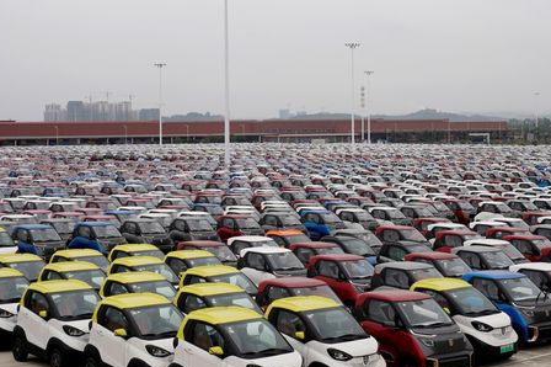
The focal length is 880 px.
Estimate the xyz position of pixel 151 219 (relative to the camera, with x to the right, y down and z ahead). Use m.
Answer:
(-4.06, 1.18, 29.35)

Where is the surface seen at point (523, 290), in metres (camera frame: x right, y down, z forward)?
(5.01, 2.15, 17.89)

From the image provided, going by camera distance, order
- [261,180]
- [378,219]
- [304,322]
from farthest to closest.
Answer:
[261,180]
[378,219]
[304,322]

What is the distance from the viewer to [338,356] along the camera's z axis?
1380 centimetres

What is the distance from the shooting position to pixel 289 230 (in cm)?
2597

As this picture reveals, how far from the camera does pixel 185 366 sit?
13.5 metres

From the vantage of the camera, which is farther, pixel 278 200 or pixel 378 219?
pixel 278 200

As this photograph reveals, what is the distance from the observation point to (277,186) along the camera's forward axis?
158 ft

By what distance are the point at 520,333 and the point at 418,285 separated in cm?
214

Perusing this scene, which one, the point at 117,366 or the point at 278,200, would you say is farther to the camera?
the point at 278,200

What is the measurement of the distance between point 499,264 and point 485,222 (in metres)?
7.37

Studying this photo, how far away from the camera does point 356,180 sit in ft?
168

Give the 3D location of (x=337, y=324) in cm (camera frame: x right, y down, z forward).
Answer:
(102, 229, 1455)

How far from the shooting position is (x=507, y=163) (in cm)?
6765

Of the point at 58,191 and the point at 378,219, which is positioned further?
the point at 58,191

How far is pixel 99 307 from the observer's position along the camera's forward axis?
15282mm

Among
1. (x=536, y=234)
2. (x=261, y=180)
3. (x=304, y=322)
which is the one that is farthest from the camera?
(x=261, y=180)

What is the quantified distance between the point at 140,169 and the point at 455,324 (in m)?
51.6

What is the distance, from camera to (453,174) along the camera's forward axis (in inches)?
2142

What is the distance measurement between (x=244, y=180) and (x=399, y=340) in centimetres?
3392

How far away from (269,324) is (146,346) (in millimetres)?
2001

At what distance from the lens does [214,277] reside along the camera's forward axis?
18591 millimetres

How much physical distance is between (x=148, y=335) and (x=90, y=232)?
13732mm
